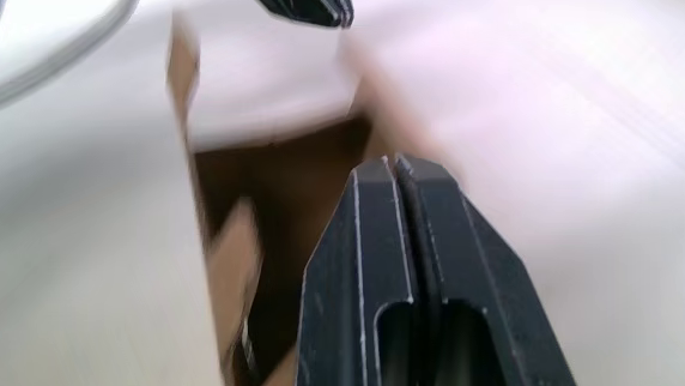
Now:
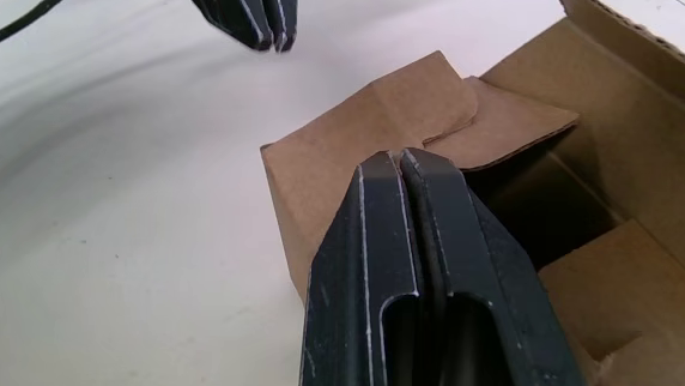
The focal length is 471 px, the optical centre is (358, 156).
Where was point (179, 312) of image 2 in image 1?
[123, 307]
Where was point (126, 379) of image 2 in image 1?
[77, 360]
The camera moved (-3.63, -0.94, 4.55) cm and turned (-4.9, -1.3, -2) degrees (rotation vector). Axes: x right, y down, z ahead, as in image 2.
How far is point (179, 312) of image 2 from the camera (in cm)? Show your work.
Same point in image 1: (123, 307)
Lens distortion: small
Corrected for the turn = (123, 307) rotated by (4.9, 1.3, 2) degrees = (137, 255)
Parallax in y = 255 - 312 = -57 px
Pixels from centre = 255 - 156 = 99 px
Depth = (focal length × move down - pixels from centre × move ahead) / parallax = (471 × (-0.94) - 99 × 4.55) / (-57) = (-442.74 - 450.45) / (-57) = -893.19 / (-57) = 15.7 cm
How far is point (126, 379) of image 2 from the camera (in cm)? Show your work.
Same point in image 1: (77, 360)
Lens distortion: small
Corrected for the turn = (77, 360) rotated by (4.9, 1.3, 2) degrees = (94, 302)
Parallax in y = 302 - 379 = -77 px
Pixels from centre = 302 - 156 = 146 px
Depth = (focal length × move down - pixels from centre × move ahead) / parallax = (471 × (-0.94) - 146 × 4.55) / (-77) = (-442.74 - 664.3) / (-77) = -1107.04 / (-77) = 14.4 cm
